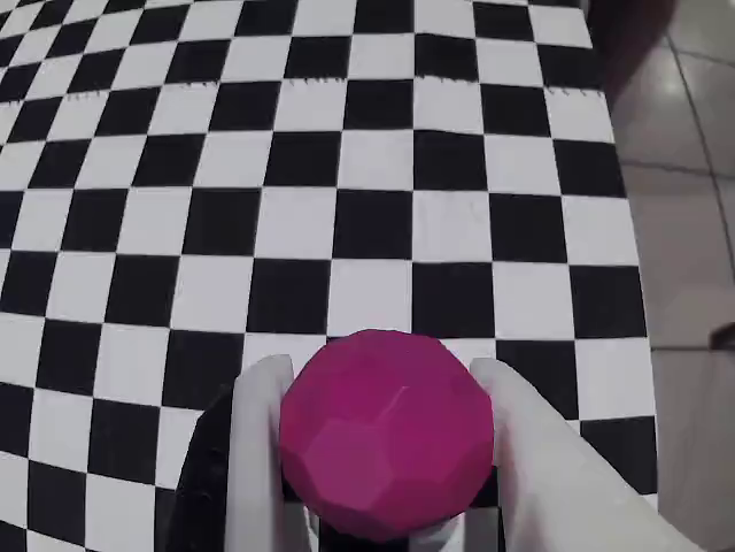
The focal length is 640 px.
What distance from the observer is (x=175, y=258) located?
0.154m

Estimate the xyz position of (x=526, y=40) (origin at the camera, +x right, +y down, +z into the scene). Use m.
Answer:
(0.038, -0.076, 0.194)

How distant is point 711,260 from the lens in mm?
884

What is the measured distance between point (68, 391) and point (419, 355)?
101 millimetres

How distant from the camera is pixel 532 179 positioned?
0.557 feet

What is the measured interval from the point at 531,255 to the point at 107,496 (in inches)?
4.91

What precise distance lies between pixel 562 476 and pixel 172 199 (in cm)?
12.8

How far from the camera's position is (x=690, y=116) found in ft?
3.318

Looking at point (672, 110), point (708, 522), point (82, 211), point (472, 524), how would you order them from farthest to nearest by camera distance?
point (672, 110) > point (708, 522) > point (82, 211) > point (472, 524)

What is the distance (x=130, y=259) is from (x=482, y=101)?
0.363 ft

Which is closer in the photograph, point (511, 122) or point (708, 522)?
point (511, 122)

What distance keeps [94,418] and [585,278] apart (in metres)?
0.131

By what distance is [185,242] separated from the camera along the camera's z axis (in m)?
0.156

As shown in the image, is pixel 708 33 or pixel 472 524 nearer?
pixel 472 524

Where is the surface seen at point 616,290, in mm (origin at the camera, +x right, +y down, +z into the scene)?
(53, 5, 157)

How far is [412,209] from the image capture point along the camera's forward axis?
0.164 metres

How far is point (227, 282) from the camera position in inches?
6.00

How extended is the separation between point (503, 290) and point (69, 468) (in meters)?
0.121

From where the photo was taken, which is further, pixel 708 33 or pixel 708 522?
pixel 708 33

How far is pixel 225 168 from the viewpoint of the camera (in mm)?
166

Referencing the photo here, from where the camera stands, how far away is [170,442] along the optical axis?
13.5 centimetres

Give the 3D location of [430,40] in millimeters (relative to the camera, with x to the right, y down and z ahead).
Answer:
(6, -74, 191)

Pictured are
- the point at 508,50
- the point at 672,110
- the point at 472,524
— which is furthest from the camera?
the point at 672,110
